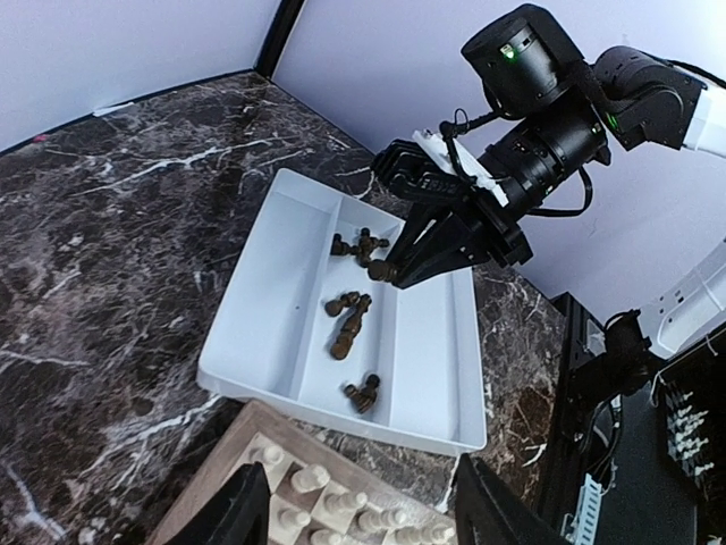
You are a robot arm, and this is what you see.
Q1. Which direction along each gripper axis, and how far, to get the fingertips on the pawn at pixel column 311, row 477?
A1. Using the gripper's own axes, the move from the fingertips to the pawn at pixel column 311, row 477 is 3.1 cm left, 13.4 cm down and 9.9 cm forward.

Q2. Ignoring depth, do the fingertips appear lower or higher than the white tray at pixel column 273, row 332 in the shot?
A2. In the shot, the fingertips appear lower than the white tray at pixel column 273, row 332.

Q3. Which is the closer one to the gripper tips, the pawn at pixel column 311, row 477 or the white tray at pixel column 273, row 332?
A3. Measured against the pawn at pixel column 311, row 477 and the white tray at pixel column 273, row 332, the gripper tips sit closer to the pawn.

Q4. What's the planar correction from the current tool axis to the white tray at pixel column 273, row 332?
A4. To center the white tray at pixel column 273, row 332 on the tool axis, the gripper moves 7.6 cm left and 10.1 cm down.

